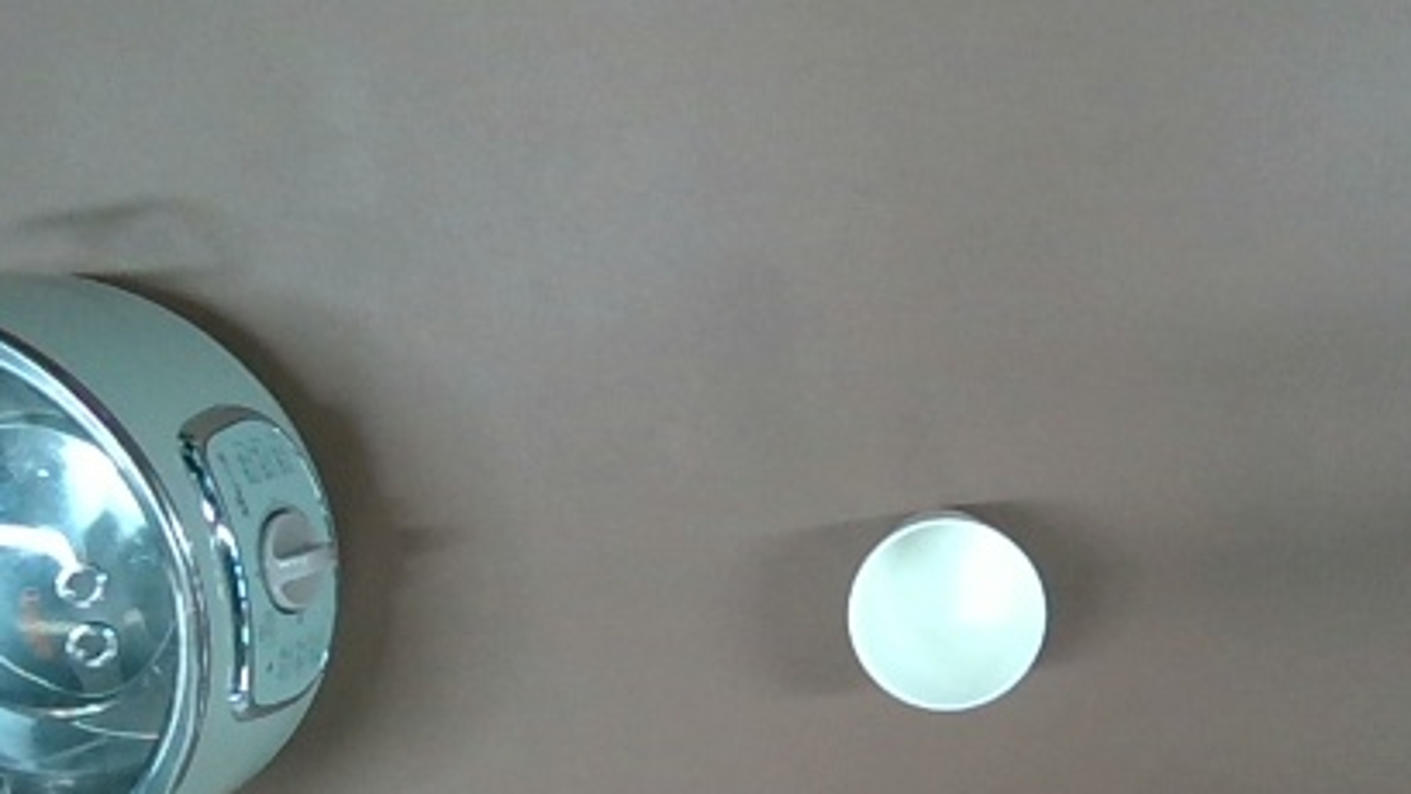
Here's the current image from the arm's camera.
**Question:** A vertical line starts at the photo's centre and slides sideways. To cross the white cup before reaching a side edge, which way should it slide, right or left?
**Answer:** right

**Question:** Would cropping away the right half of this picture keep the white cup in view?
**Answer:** no

